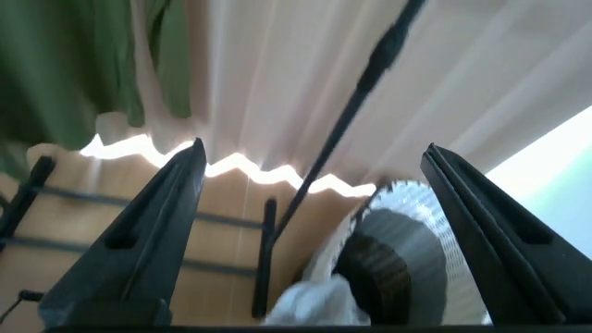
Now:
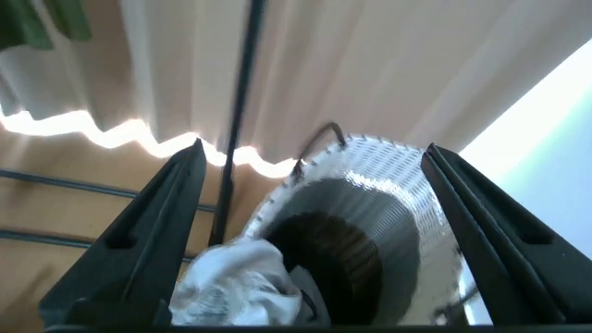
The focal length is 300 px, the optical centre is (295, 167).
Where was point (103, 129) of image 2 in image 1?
[162, 153]
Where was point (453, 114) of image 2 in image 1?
[476, 147]
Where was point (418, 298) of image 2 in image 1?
[448, 315]
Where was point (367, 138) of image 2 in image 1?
[409, 182]
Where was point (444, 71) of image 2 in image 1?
[472, 115]
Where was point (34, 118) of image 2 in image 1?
[104, 144]
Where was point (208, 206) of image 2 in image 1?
[255, 224]
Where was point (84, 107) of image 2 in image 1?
[146, 133]
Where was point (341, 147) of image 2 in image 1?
[390, 192]
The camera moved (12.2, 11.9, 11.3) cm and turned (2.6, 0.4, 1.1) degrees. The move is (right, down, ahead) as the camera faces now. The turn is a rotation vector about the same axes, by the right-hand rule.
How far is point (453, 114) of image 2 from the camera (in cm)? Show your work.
In image 1: (476, 147)
Lens distortion: small
Corrected for the turn = (476, 147) rotated by (-2.6, -0.4, -1.1) degrees = (472, 157)
Shift in y = 157 - 114 = 43 px
Pixels from centre = 157 - 167 = -10 px
Depth = (focal length × move down - pixels from centre × move ahead) / shift = (300 × 11.9 - (-10) × 11.3) / 43 = (3570 - (-113)) / 43 = 3683 / 43 = 85.7 cm
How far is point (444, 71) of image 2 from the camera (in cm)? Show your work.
In image 1: (472, 115)
Lens distortion: small
Corrected for the turn = (472, 115) rotated by (-2.6, -0.4, -1.1) degrees = (467, 126)
Shift in y = 126 - 71 = 55 px
Pixels from centre = 126 - 167 = -41 px
Depth = (focal length × move down - pixels from centre × move ahead) / shift = (300 × 11.9 - (-41) × 11.3) / 55 = (3570 - (-463.3)) / 55 = 4033.3 / 55 = 73.3 cm
